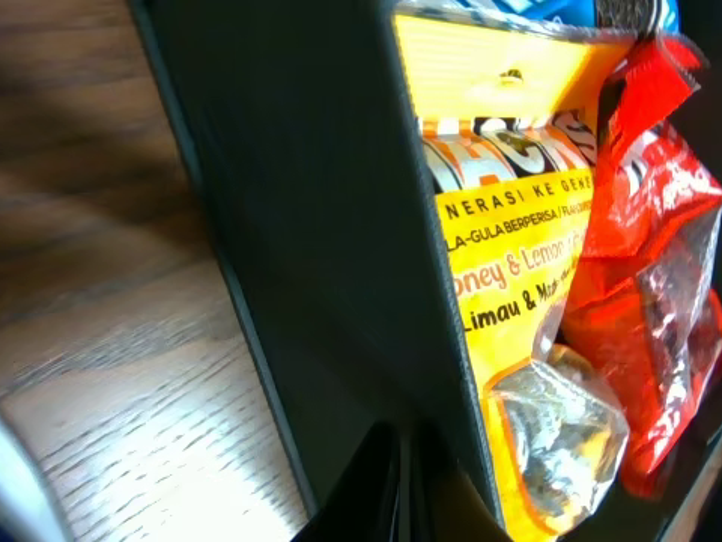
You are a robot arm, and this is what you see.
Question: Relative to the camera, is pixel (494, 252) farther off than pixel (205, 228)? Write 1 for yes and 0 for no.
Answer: 0

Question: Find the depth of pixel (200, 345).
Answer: The depth is 13.6 cm.

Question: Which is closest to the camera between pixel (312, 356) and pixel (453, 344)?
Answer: That would be pixel (453, 344).

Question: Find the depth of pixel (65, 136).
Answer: 11.5 cm, roughly.

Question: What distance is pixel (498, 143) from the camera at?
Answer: Around 12.6 cm.

